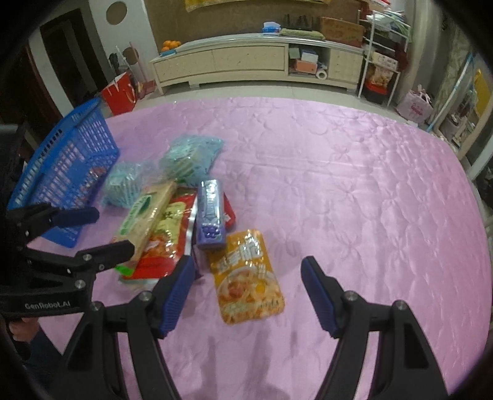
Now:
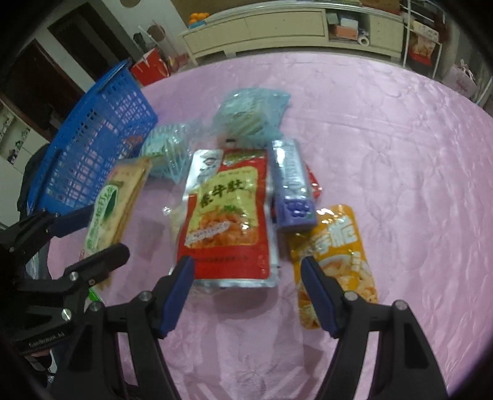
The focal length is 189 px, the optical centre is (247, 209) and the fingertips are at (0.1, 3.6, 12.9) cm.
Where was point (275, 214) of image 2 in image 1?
[195, 235]
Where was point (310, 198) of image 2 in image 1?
[221, 224]
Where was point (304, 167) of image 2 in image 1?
[222, 202]
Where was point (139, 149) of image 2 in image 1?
[103, 180]
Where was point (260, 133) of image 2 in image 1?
[192, 175]
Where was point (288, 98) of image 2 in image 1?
[222, 143]
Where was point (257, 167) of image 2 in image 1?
[186, 202]
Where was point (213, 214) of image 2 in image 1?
[149, 235]
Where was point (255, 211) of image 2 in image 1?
[178, 234]
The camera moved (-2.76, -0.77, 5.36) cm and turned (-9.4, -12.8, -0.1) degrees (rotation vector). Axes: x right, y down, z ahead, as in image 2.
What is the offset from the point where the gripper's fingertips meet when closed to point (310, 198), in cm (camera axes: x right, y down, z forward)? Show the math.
Match in image 1: (221, 224)
Lens distortion: small
Corrected for the turn = (221, 224) rotated by (9.4, 12.8, 0.1) degrees = (264, 193)
Disparity in x = 264 - 310 = -46 px
Pixels from centre = 264 - 247 = 17 px
Depth = (focal length * move right - pixels from centre * move ahead) / disparity = (189 * (-2.76) - 17 * 5.36) / (-46) = (-521.64 - 91.12) / (-46) = -612.76 / (-46) = 13.3 cm
Right of the camera ≈ 4.6 cm
Down from the camera ≈ -0.8 cm
From the fingertips = (right, down, depth) - fingertips = (4.6, -0.8, 13.3) - (0.1, 3.6, 12.9) = (4.5, -4.4, 0.4) cm
Between the fingers? no
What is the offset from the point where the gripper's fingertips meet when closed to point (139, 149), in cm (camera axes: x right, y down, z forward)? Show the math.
Match in image 1: (103, 180)
Lens distortion: too large to triangulate
Depth ≈ 24.3 cm
Right of the camera ≈ -16.4 cm
Down from the camera ≈ -9.0 cm
From the fingertips = (right, down, depth) - fingertips = (-16.4, -9.0, 24.3) - (0.1, 3.6, 12.9) = (-16.5, -12.6, 11.4) cm
Between the fingers? no
